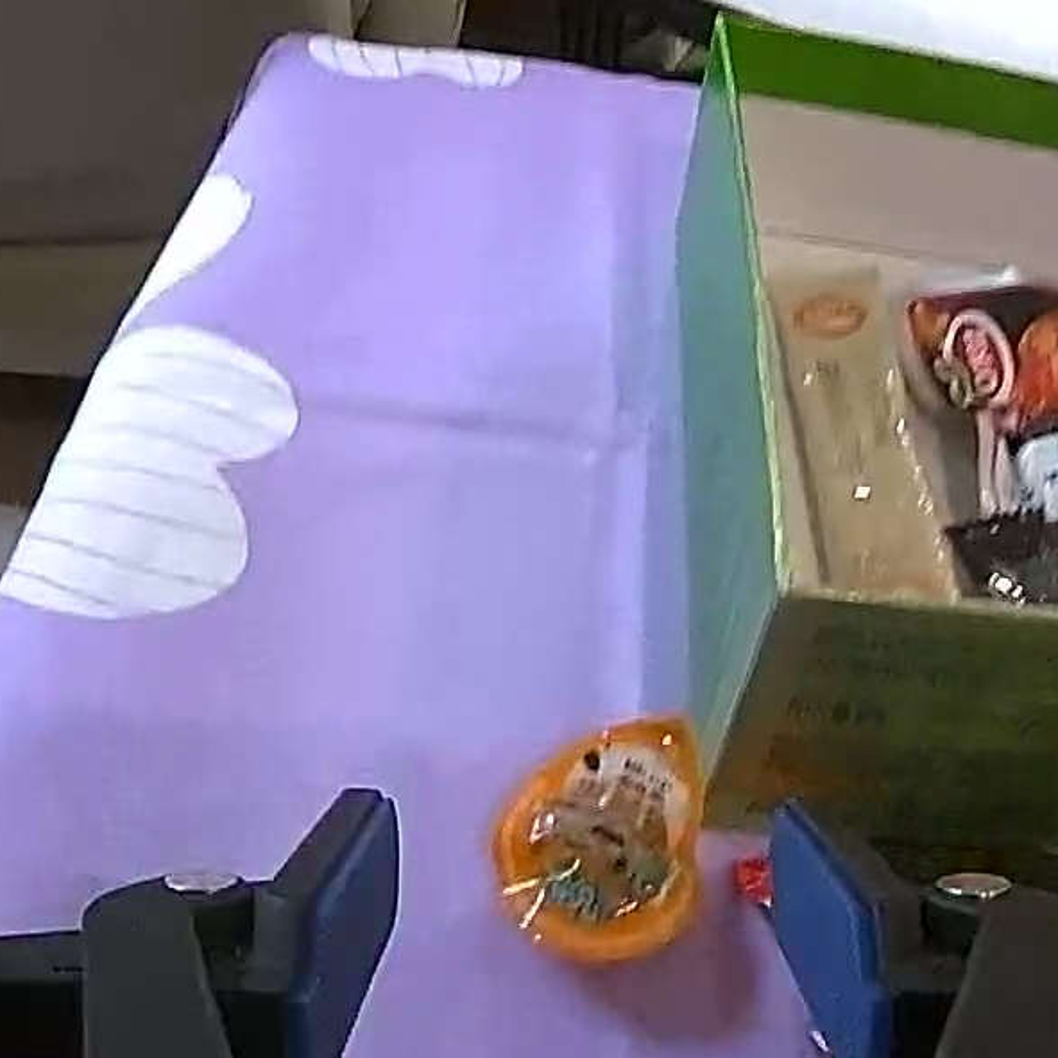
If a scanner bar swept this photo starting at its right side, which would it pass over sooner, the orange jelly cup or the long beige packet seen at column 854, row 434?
the long beige packet
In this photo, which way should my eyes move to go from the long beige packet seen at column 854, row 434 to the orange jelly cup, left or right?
left
